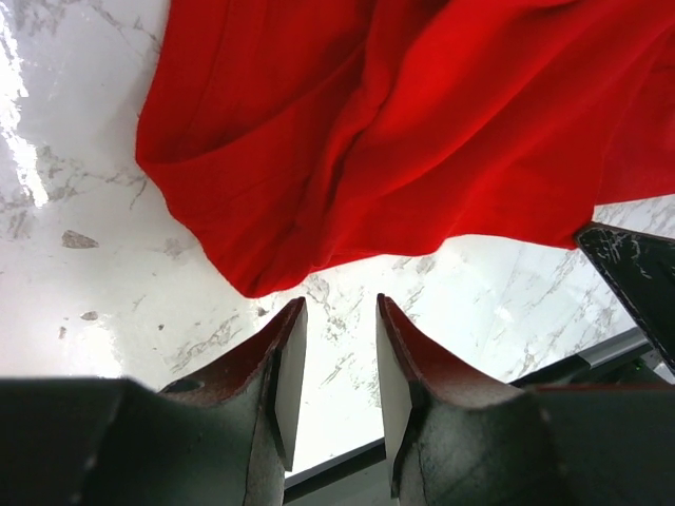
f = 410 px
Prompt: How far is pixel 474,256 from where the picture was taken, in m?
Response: 0.251 m.

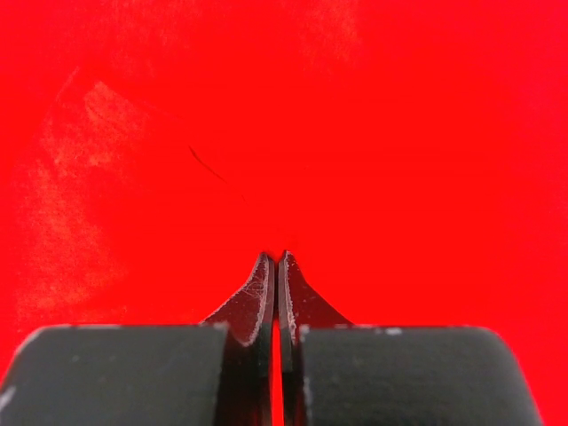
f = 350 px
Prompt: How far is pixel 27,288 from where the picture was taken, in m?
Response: 0.172 m.

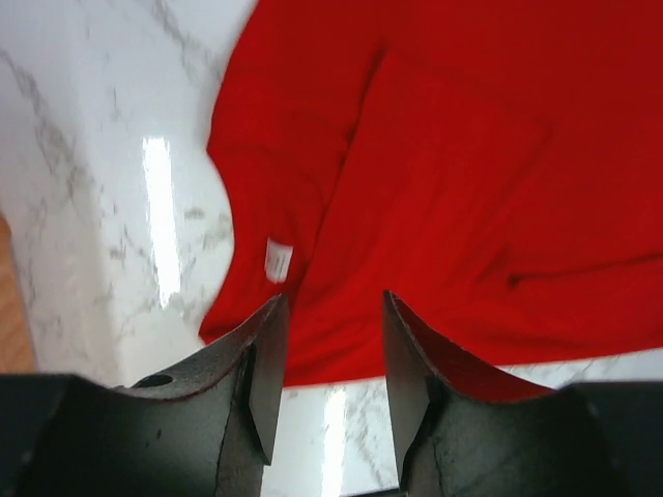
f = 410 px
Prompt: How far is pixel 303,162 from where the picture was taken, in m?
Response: 0.288 m.

